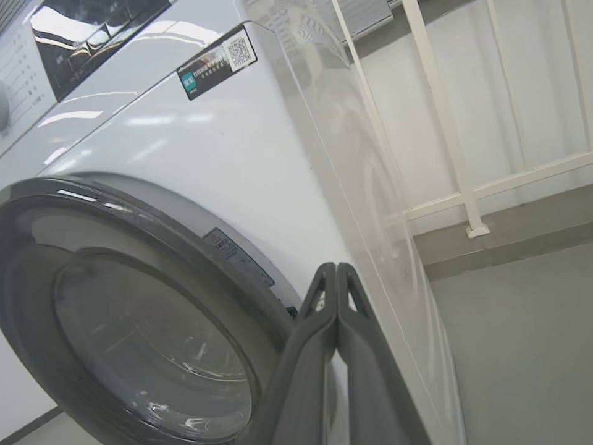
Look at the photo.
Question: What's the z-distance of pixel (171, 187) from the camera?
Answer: The depth is 27.0 centimeters.

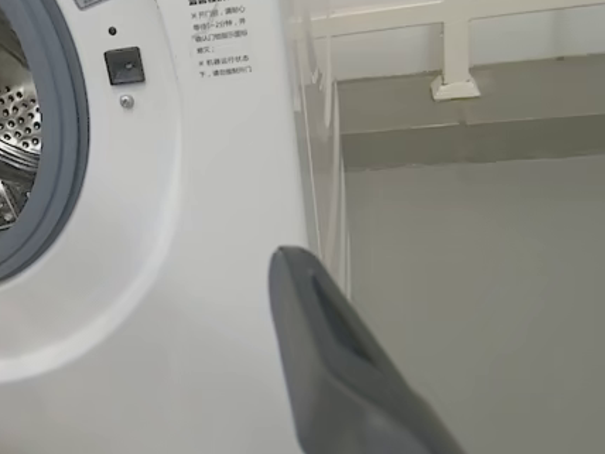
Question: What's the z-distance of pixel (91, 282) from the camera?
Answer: The depth is 47.9 centimeters.

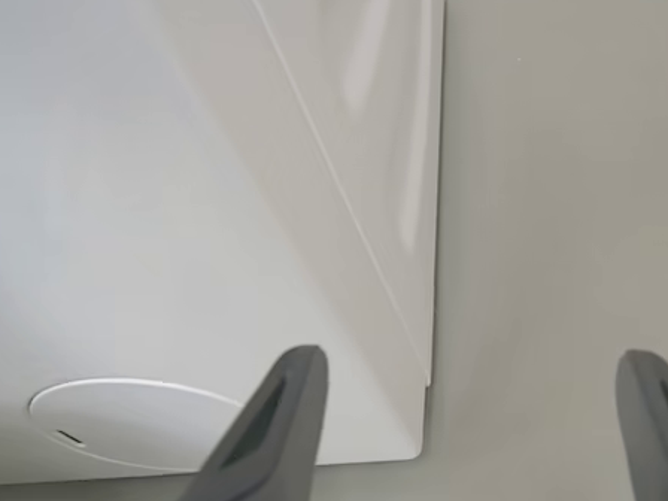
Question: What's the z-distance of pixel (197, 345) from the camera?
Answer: The depth is 26.2 centimeters.

